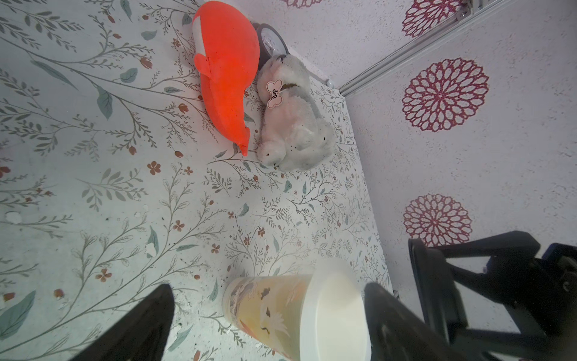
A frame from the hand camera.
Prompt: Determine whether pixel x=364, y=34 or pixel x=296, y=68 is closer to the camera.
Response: Pixel x=296, y=68

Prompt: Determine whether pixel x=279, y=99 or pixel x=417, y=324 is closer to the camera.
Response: Pixel x=417, y=324

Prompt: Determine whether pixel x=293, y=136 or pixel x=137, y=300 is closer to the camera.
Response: Pixel x=137, y=300

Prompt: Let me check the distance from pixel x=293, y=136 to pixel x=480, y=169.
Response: 23.8 inches

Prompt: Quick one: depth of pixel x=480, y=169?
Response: 22.5 inches

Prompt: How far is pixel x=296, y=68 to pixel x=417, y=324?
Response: 16.3 inches

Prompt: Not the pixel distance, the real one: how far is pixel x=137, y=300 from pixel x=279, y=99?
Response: 14.0 inches

